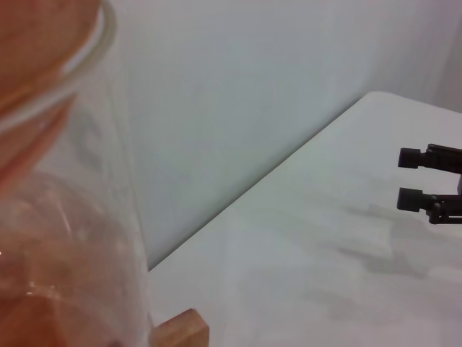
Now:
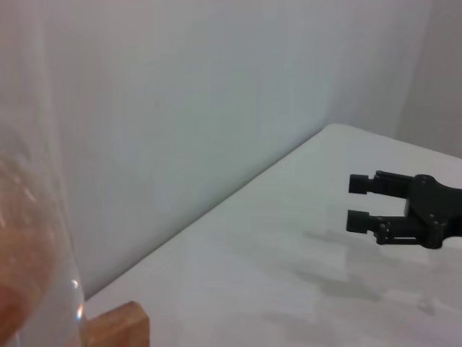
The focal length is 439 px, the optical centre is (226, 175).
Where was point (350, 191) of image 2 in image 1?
[400, 165]
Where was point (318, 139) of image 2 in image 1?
[358, 108]
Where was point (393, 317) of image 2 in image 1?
[441, 297]
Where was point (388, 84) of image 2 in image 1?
[432, 47]
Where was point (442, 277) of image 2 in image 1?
out of view
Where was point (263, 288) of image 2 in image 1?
[305, 265]
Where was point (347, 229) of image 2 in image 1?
[398, 207]
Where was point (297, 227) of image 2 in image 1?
[338, 201]
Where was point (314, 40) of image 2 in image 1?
[360, 2]
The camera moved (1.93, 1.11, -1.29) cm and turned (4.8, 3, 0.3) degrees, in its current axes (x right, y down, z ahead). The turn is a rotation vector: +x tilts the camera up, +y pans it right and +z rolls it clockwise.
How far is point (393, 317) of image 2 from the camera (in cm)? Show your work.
Match in image 1: (441, 297)
Lens distortion: small
Corrected for the turn = (441, 297) rotated by (-4.8, -3, -0.3) degrees = (419, 333)
Parallax in x = 419 - 393 = 26 px
Pixels from centre = 419 - 226 = 193 px
Depth = (focal length · move right - pixels from centre · move ahead) / parallax = (439 · 1.93 - 193 · (-1.29)) / 26 = (847.27 - (-248.97)) / 26 = 1096.24 / 26 = 42.2 cm
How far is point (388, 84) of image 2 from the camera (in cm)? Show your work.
Match in image 1: (432, 47)
Lens distortion: small
Corrected for the turn = (432, 47) rotated by (-4.8, -3, -0.3) degrees = (400, 87)
Parallax in x = 400 - 388 = 12 px
Pixels from centre = 400 - 226 = 174 px
Depth = (focal length · move right - pixels from centre · move ahead) / parallax = (439 · 1.93 - 174 · (-1.29)) / 12 = (847.27 - (-224.46)) / 12 = 1071.73 / 12 = 89.3 cm
